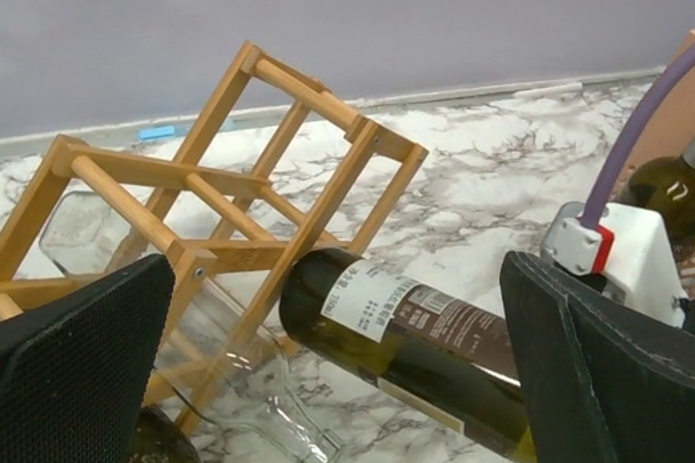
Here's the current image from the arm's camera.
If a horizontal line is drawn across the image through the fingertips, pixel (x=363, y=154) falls above it.
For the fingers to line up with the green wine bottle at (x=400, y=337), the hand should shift 1.2 inches right.
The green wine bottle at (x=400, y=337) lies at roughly 13.4 inches from the camera.
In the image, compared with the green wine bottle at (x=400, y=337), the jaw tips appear higher.
